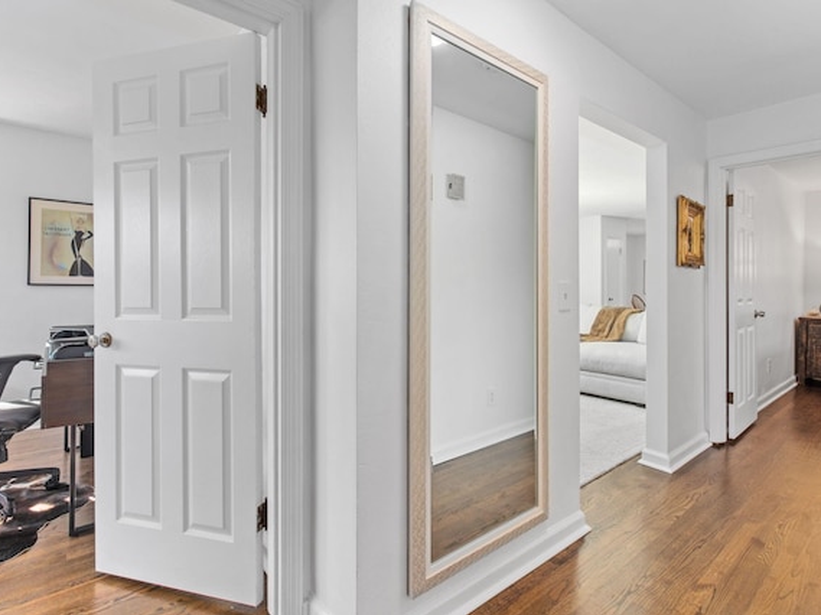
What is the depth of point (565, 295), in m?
2.15
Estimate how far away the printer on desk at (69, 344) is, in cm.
223.2
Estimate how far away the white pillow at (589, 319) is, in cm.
605.9
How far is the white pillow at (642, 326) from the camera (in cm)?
548.0
